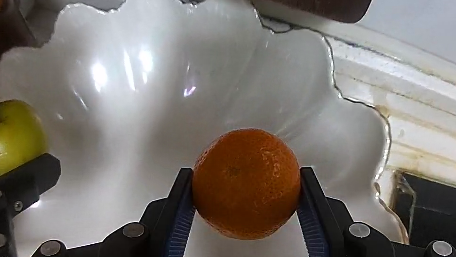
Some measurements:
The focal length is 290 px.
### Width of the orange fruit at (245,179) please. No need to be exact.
4 cm

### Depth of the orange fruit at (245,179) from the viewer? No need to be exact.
10 cm

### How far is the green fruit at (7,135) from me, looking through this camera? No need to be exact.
10 cm

